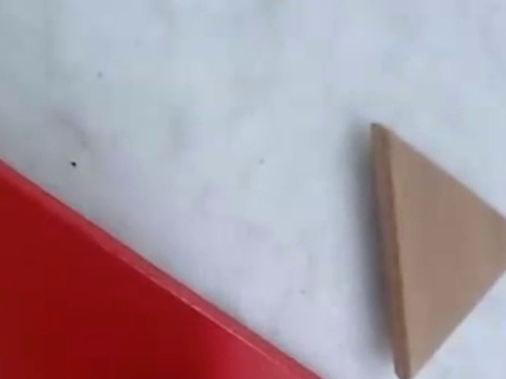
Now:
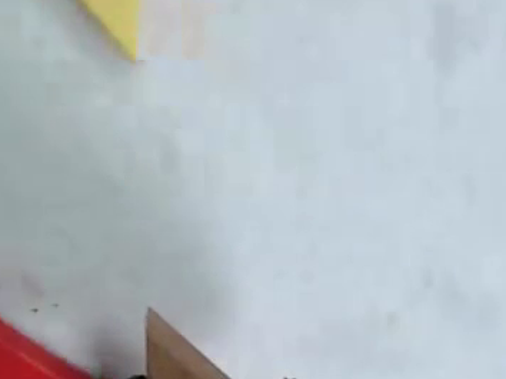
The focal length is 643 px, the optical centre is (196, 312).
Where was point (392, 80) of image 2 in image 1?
out of view
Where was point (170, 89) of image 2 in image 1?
out of view
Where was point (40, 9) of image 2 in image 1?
out of view
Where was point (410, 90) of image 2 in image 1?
out of view
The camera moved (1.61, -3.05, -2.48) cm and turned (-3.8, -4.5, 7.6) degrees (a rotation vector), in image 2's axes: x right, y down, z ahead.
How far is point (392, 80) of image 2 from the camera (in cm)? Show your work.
In image 1: out of view, so can't triangulate
Depth ≈ 12.0 cm
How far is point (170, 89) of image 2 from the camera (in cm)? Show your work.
In image 1: out of view, so can't triangulate
Depth ≈ 12.2 cm
